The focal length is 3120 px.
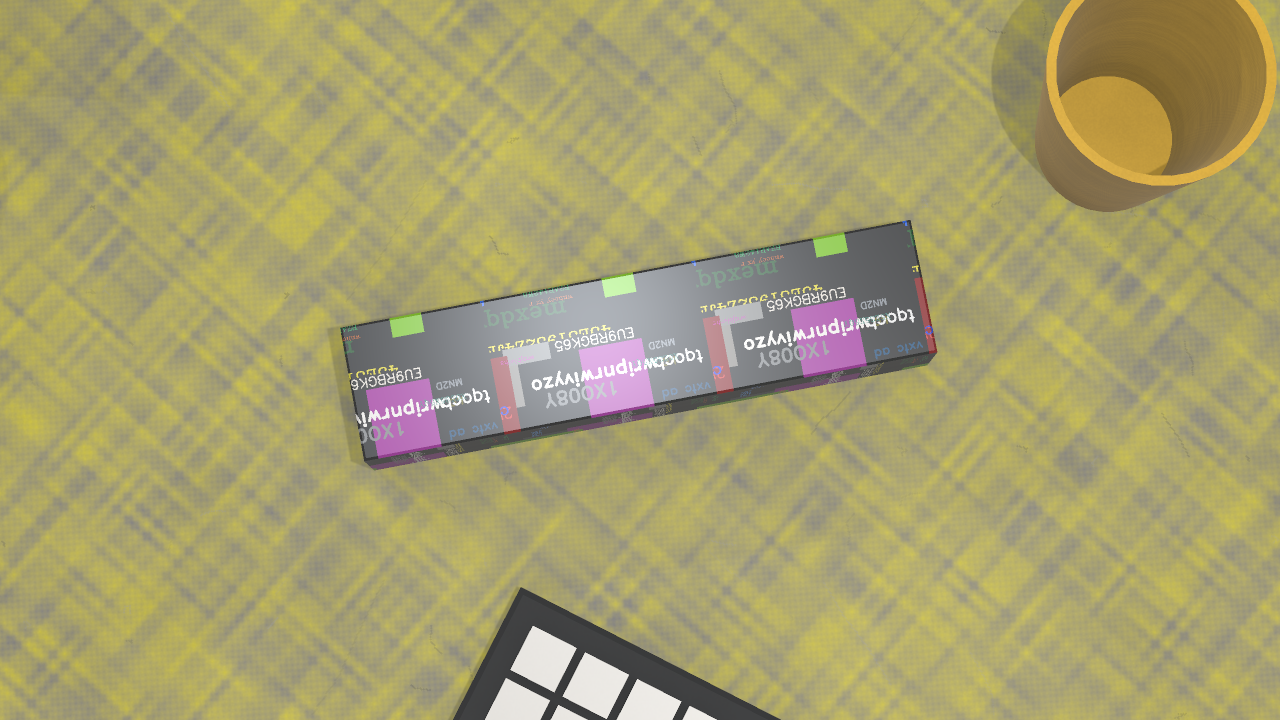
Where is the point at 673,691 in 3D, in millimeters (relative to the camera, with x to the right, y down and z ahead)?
(11, 108, 1014)

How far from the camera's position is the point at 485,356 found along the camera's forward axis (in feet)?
3.285

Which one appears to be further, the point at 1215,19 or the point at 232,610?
the point at 232,610

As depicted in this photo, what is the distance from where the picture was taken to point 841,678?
3.373 ft

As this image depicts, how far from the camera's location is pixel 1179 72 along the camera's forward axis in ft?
3.326

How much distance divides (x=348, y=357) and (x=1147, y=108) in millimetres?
280

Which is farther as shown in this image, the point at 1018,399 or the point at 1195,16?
the point at 1018,399

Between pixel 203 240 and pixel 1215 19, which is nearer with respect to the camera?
pixel 1215 19

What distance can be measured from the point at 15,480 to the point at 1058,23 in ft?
1.228

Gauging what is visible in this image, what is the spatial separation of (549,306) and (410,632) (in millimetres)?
120

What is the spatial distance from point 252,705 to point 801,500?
0.193 meters

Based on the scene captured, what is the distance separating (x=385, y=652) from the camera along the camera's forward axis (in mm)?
1029

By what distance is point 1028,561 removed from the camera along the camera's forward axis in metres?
1.032

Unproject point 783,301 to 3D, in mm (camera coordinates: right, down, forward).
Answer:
(46, -19, 1003)

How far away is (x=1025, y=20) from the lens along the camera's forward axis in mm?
1053

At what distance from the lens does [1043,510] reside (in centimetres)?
103.4

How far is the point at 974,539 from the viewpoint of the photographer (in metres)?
1.033

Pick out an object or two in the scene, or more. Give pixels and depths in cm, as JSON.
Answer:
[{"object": "box", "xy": [638, 345], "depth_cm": 100.1}]
